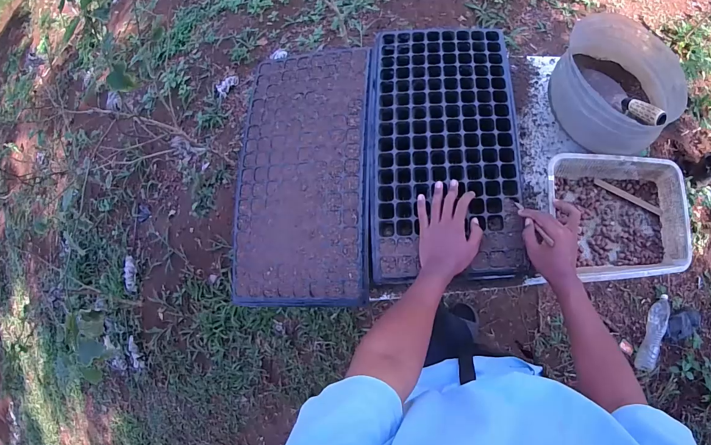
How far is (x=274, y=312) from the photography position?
4.859 ft

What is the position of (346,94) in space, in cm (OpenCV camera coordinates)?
(-2.7, -25.4, 72.7)

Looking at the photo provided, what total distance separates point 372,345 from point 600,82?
66.5cm

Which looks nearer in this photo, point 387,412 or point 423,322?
point 387,412

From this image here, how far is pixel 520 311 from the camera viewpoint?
4.151 feet

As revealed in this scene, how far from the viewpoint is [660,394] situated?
0.975 metres

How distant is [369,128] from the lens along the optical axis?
2.306 ft

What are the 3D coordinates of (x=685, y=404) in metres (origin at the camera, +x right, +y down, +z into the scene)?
(1.253, 0.747, 0.911)

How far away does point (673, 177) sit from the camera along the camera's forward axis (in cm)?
52.3

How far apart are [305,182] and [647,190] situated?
68.2 centimetres

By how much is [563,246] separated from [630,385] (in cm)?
24.0

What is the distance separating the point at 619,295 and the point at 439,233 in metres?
1.051

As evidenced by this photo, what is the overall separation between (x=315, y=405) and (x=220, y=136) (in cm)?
163.1

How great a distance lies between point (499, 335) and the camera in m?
1.290

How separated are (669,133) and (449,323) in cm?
127.7

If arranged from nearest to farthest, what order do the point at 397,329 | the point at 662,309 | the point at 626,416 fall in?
the point at 626,416 < the point at 397,329 < the point at 662,309

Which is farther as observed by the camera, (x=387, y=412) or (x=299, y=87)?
(x=299, y=87)

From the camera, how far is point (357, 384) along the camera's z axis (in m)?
0.332

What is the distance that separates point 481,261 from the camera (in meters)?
0.606

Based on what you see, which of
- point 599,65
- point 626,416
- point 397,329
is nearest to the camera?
point 626,416

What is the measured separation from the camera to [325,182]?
0.694 metres

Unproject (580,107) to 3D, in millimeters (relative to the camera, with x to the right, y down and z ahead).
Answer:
(370, -204, 531)
